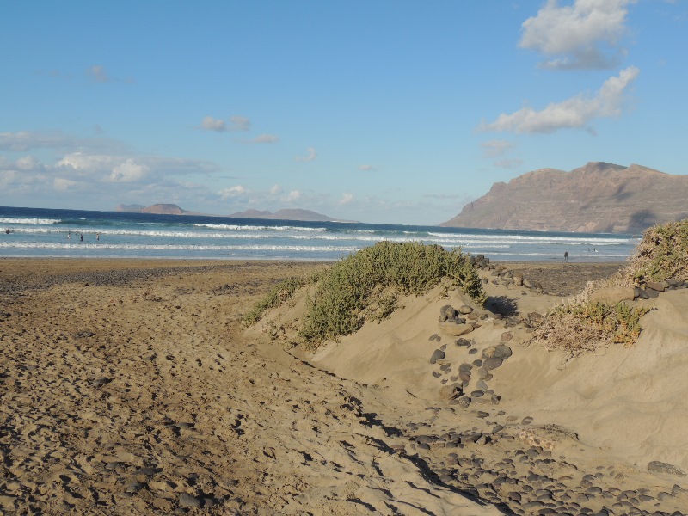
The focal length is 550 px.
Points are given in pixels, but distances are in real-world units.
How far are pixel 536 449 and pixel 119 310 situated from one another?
10735 millimetres

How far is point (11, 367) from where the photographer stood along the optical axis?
26.2 feet

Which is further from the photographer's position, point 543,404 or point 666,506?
point 543,404

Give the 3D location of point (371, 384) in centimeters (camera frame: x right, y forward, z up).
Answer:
(39, 792, -181)

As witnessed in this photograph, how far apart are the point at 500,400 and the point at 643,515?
2692 millimetres

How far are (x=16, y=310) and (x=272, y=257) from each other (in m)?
23.5

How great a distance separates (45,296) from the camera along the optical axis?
15.1 metres

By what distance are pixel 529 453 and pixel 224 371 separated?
4769mm

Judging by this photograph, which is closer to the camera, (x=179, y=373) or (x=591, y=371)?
(x=591, y=371)

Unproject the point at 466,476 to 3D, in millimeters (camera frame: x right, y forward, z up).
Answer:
(1070, 4836, -1911)

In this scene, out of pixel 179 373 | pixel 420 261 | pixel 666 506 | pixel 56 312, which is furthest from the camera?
pixel 56 312

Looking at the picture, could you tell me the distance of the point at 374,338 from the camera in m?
9.08

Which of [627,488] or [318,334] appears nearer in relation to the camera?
[627,488]

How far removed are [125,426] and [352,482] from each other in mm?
2737

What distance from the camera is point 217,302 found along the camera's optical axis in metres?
14.5

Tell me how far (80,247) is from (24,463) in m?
36.9

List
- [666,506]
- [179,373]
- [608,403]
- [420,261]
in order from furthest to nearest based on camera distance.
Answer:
[420,261]
[179,373]
[608,403]
[666,506]

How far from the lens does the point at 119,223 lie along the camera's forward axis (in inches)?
2987

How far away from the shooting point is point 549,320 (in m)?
7.26

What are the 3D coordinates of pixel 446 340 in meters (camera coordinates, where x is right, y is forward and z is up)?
(1.53, 8.23, -1.23)

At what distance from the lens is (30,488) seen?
14.4ft

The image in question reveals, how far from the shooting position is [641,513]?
4.10 metres

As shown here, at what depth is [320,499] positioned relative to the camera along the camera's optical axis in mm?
4375
